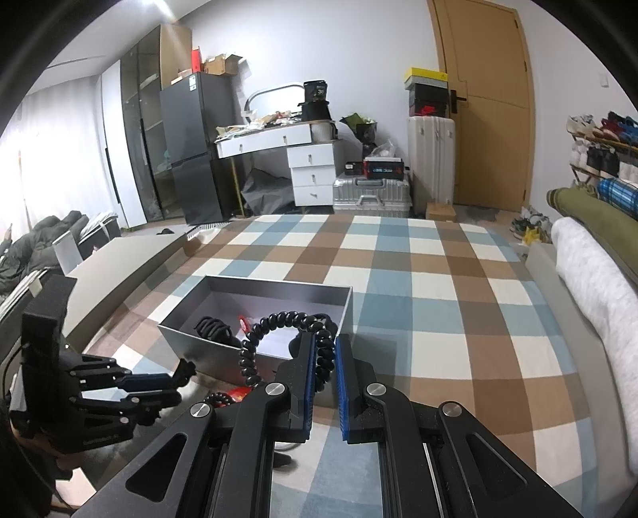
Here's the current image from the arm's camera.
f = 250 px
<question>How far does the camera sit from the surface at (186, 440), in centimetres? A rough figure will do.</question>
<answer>Its depth is about 5 centimetres.</answer>
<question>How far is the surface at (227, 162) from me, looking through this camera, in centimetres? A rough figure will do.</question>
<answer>Approximately 189 centimetres.</answer>
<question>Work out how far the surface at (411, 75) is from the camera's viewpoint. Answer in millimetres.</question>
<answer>1131 millimetres.</answer>
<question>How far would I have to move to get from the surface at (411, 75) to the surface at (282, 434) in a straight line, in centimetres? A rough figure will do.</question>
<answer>About 182 centimetres apart.</answer>
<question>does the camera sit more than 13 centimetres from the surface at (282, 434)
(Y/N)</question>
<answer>N.</answer>
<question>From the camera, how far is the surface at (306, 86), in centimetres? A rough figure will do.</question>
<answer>About 133 centimetres from the camera.</answer>
